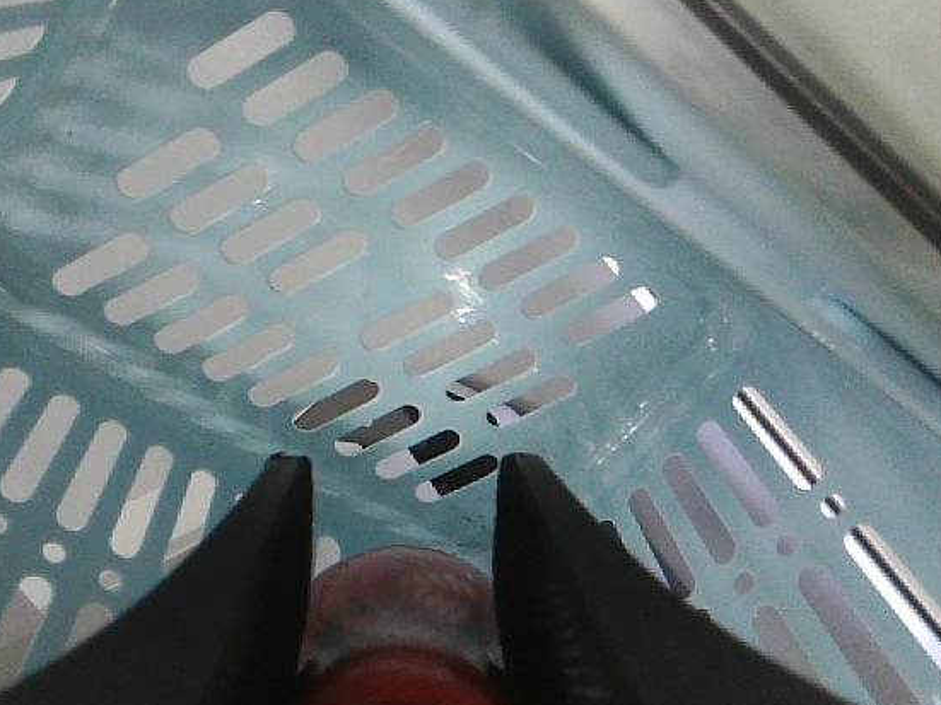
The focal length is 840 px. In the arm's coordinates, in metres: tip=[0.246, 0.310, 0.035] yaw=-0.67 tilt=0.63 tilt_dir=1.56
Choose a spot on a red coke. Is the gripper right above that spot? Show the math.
Red coke: pixel (402, 690)
Where the gripper would land: (409, 520)
Error right in the picture ≈ 0.012 m
Error up in the picture ≈ -0.013 m
Picture right, in the arm's axes = (cos(yaw), sin(yaw)) = (cos(-0.67), sin(-0.67)) = (0.784, -0.621)
Picture up, in the arm's axes = (-sin(yaw), cos(yaw)) = (0.621, 0.784)
Move = error right × picture right + error up × picture up = 0.012 × (0.784, -0.621) + (-0.013) × (0.621, 0.784) = (0.001, -0.018) m
Target = tip + move = (0.246, 0.310) + (0.001, -0.018) = (0.247, 0.292) m
Length of the move = √(0.001² + (-0.018)²) = 0.018 m
Lined up (within 0.02 m)? 0.018 < 0.02, so yes
